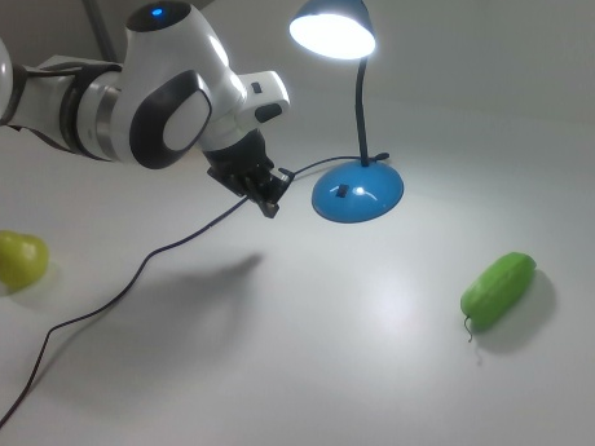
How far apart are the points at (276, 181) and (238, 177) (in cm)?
5.2
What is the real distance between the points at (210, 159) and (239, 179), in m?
0.069
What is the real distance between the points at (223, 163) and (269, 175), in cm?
6.6
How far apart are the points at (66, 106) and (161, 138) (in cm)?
11.4
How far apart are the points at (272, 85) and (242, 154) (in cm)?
9.1
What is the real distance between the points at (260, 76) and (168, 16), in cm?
16.3
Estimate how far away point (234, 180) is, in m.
1.014
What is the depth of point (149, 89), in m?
0.798
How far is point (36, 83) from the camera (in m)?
0.799
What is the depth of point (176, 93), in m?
0.809
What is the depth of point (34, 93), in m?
0.796
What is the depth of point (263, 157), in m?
0.982
